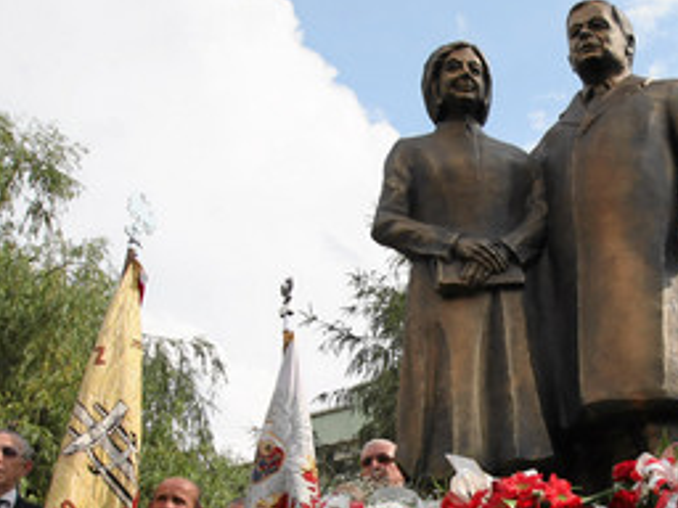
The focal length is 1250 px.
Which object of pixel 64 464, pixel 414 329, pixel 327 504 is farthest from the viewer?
pixel 64 464

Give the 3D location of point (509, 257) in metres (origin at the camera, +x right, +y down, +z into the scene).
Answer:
(0.67, 0.01, 4.86)

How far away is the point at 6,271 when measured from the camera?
47.3 ft

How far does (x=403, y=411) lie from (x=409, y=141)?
124 cm

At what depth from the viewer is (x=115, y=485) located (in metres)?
6.10

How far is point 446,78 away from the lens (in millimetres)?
5500

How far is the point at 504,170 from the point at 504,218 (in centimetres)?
22

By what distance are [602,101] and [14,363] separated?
396 inches

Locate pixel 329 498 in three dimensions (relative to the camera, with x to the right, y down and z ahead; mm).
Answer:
(-25, 813, 4202)

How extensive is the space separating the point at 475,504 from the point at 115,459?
2.83 meters

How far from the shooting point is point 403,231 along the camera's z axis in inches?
198

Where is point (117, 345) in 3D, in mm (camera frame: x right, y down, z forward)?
(-1101, 477, 6790)

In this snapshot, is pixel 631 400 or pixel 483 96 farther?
pixel 483 96

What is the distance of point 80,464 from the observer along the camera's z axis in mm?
6038

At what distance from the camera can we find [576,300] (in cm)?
474

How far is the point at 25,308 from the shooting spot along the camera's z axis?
14096 mm

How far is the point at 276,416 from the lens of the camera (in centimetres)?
686

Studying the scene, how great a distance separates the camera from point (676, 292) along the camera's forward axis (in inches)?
176

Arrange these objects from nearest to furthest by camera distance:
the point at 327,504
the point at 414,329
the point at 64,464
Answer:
the point at 327,504 → the point at 414,329 → the point at 64,464

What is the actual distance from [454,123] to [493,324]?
3.57 feet

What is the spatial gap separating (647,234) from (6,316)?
10.5m

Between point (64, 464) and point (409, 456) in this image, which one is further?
point (64, 464)

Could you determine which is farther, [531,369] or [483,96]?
[483,96]
